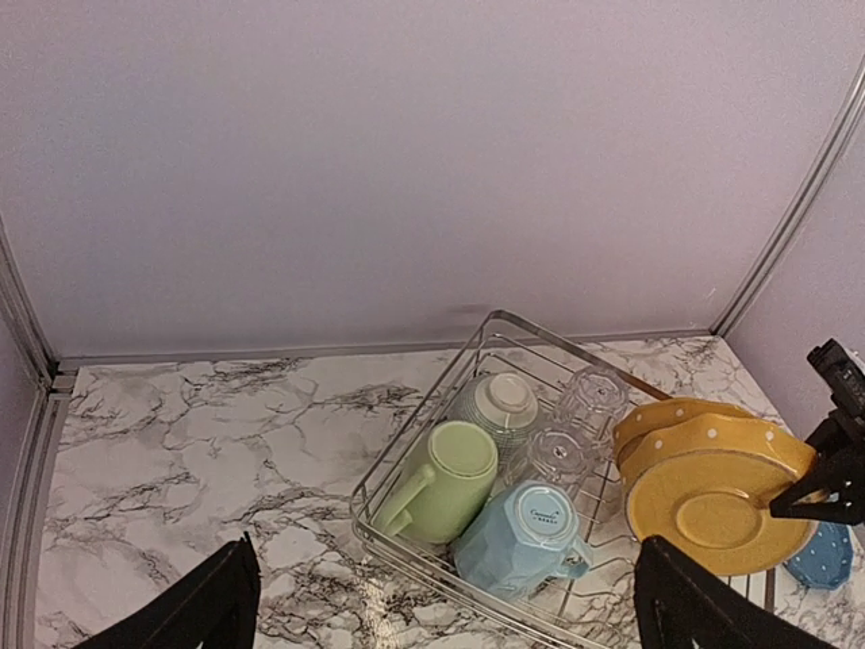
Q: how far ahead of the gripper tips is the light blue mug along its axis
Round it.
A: 15 cm along the approach axis.
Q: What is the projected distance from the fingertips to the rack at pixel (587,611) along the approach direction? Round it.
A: Approx. 17 cm.
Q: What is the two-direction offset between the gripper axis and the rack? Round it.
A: You'd go 15 cm to the right and 33 cm down.
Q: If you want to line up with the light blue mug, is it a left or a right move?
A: Right!
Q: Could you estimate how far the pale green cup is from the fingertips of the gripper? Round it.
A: The gap is 26 cm.
